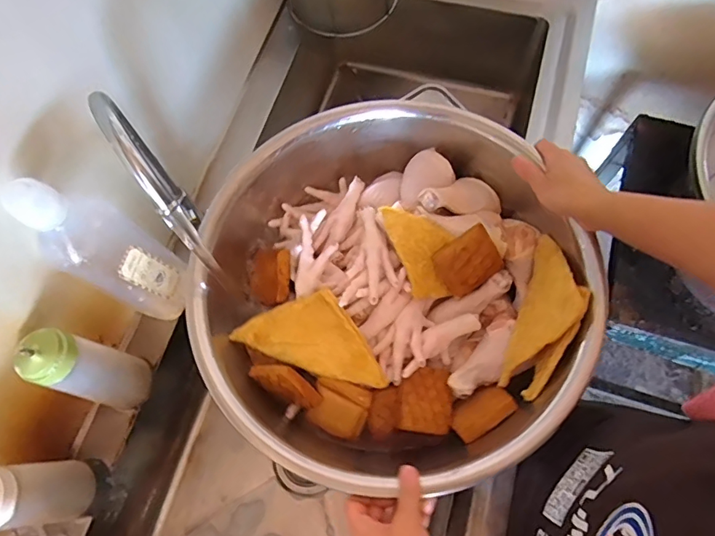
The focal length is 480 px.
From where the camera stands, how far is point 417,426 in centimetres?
53.4

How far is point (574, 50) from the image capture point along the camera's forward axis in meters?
0.750

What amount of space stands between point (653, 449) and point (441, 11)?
838 mm

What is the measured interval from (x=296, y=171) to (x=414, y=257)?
21.9cm

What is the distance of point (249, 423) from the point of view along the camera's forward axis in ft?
1.563

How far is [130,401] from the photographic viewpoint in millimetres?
609

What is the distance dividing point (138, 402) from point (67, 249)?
24.5 centimetres

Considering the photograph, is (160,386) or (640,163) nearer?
(160,386)

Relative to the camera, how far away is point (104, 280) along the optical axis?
514 mm

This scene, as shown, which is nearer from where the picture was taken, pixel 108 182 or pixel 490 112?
pixel 108 182

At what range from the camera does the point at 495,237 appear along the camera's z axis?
0.582m

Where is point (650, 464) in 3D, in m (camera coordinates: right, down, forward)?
(0.186, 0.124, 0.302)

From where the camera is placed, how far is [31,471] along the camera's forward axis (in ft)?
1.625

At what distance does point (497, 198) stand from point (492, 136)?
79 mm

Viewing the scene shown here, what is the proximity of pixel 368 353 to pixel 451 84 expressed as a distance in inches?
27.68

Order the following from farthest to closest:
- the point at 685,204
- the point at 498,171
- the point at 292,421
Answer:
the point at 498,171, the point at 292,421, the point at 685,204

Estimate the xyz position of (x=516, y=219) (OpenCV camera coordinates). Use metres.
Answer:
(0.203, -0.062, 0.611)

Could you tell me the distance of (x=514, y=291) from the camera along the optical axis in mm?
602

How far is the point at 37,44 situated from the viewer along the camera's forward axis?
1.484 ft

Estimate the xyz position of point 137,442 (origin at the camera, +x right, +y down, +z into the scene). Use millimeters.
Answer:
(-329, 260, 713)

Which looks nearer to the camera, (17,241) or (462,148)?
(17,241)

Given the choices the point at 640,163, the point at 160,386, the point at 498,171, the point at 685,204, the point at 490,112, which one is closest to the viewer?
the point at 685,204

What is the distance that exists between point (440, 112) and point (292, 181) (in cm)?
21.7
